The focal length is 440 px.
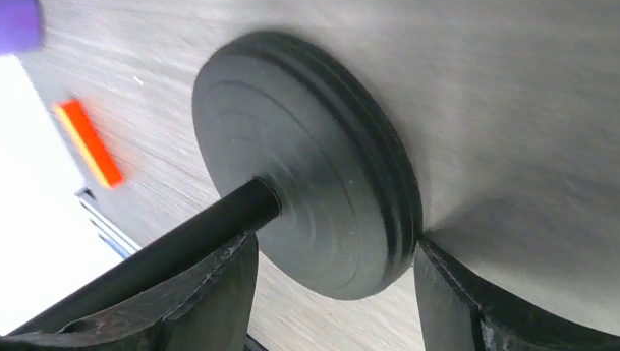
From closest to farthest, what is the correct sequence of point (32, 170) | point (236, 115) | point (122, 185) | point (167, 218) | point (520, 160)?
point (520, 160) → point (236, 115) → point (167, 218) → point (122, 185) → point (32, 170)

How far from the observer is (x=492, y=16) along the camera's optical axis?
93mm

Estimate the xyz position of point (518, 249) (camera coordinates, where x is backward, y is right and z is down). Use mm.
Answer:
(-117, 58, 21)

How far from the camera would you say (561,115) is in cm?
9.2

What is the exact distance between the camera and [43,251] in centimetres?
59.5

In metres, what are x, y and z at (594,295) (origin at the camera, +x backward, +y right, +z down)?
(-0.106, 0.073, 0.031)

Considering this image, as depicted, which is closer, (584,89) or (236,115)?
(584,89)

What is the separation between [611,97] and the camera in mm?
83

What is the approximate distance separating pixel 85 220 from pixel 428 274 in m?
0.605

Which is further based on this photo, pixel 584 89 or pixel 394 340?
pixel 394 340

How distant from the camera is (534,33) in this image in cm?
8.8

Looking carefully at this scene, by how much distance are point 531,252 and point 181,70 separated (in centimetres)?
16.7

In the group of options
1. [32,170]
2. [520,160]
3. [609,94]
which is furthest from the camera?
[32,170]

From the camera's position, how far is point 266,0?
0.144m

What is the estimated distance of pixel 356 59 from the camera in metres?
0.127

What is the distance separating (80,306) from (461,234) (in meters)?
0.114

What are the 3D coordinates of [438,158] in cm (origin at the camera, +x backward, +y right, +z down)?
(-12.3, 3.6, -0.5)

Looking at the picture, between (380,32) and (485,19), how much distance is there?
0.030 meters

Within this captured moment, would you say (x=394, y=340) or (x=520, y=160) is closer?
(x=520, y=160)

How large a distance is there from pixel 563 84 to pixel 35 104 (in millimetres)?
580

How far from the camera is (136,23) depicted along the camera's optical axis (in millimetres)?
218

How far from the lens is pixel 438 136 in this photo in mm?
119

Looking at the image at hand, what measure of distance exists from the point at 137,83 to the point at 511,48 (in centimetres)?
21.5
